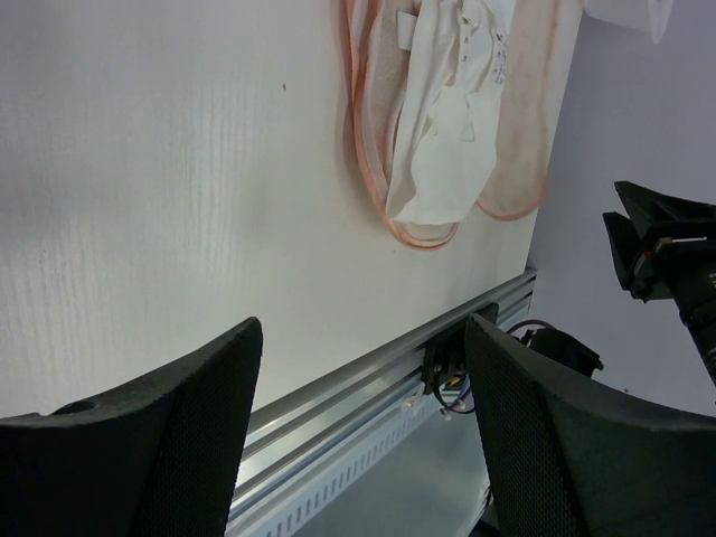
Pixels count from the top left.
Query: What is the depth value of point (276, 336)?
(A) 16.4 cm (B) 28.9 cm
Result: (B)
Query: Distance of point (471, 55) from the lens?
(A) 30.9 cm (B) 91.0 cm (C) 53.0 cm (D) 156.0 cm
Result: (A)
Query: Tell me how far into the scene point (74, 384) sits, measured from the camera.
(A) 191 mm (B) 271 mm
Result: (A)
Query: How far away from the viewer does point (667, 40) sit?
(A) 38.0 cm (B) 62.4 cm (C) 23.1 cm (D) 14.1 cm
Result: (B)
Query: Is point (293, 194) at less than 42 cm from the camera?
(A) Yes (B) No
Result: (A)
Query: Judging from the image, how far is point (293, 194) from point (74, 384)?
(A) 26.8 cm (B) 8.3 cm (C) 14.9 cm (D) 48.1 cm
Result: (C)
